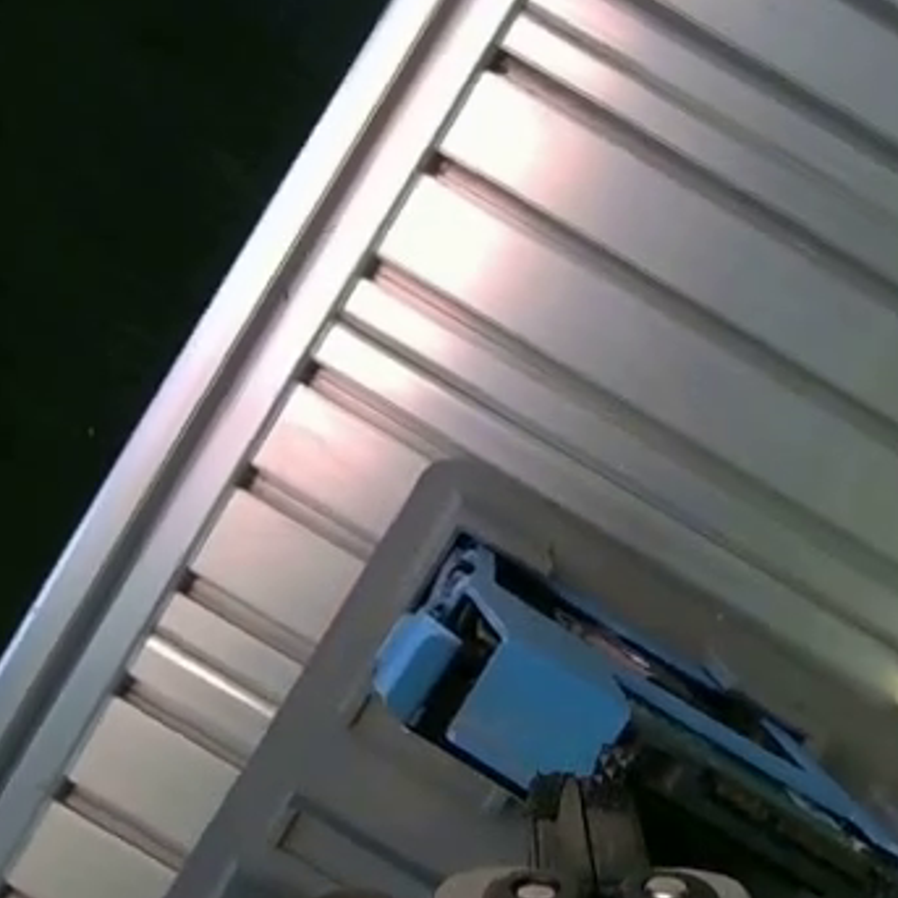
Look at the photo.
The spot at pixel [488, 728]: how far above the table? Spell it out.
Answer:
Sixteen centimetres
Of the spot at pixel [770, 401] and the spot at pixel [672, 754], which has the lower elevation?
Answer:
The spot at pixel [770, 401]
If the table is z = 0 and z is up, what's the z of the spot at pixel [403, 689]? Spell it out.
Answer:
Sixteen centimetres
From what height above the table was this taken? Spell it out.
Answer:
Thirty-four centimetres
